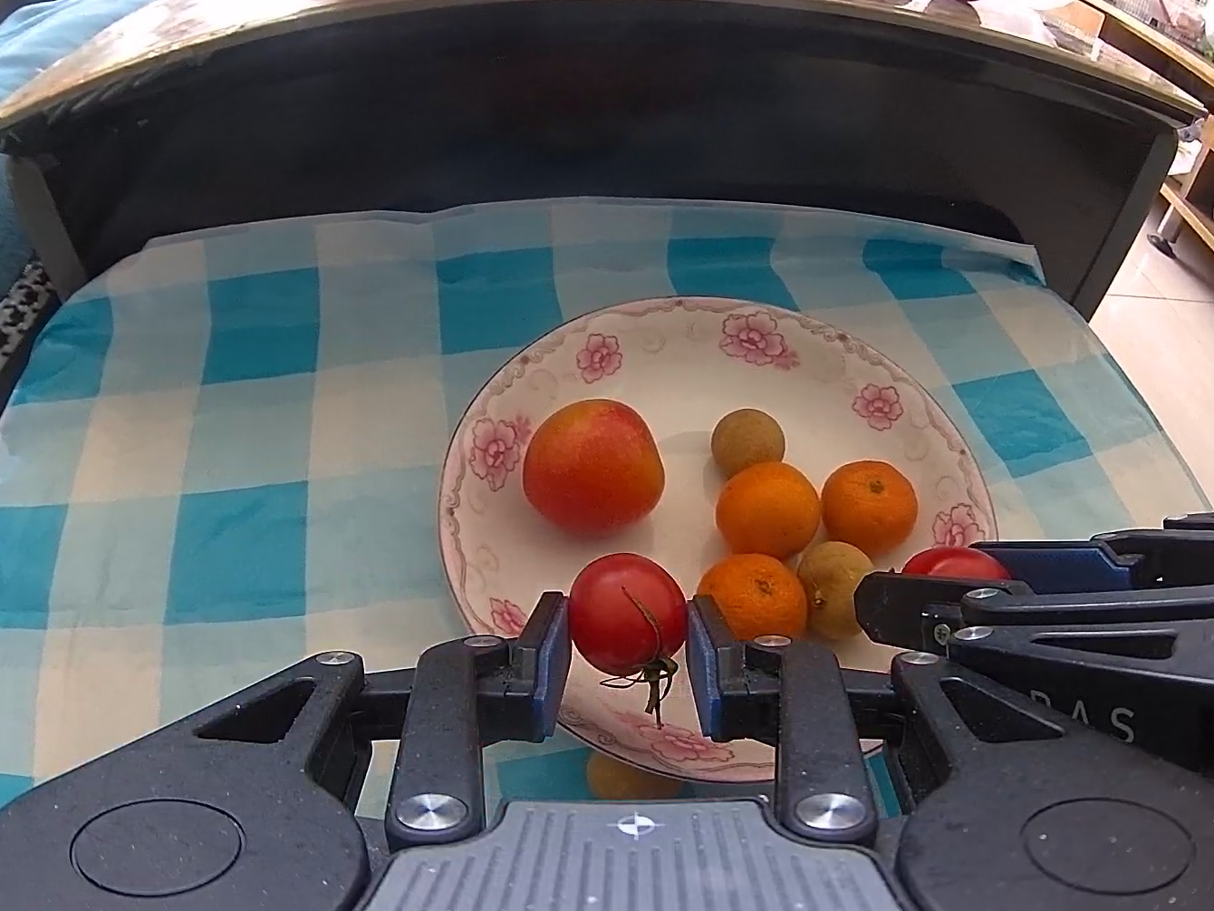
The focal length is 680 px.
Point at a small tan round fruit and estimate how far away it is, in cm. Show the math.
Location: (745, 437)
Edges: (711, 451), (780, 427)
Apparent span = √((780 - 711)² + (451 - 427)²) = 73 px
Physical span ≈ 2.6 cm
Depth = focal length · physical span / apparent span = 680 · 2.6 / 73 = 24.2 cm
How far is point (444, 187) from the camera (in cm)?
27.5
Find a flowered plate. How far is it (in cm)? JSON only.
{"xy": [684, 360], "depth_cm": 26.6}
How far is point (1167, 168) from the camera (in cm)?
30.7
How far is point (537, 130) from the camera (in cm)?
26.3
